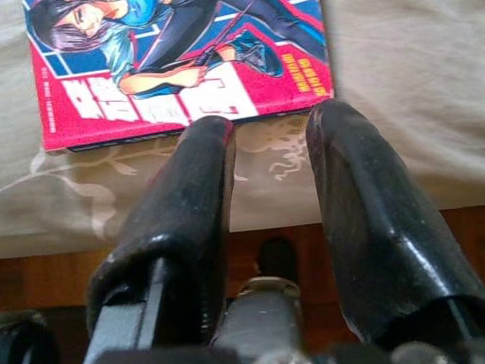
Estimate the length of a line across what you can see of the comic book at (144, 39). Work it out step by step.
Real span ~ 20.9 cm
Edge pixels: (32, 55), (320, 14)
Span in the image = sqrt((320 - 32)**2 + (55 - 14)**2) = 291 px
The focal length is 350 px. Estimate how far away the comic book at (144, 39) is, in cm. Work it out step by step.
Depth = focal length * real span / span in the image = 350 * 20.9 / 291 = 25.1 cm
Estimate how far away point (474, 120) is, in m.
0.239
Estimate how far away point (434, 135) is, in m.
0.243
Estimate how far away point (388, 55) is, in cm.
24.0
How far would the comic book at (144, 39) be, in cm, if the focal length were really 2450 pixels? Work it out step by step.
Depth = focal length * real span / span in the image = 2450 * 20.9 / 291 = 176.0 cm
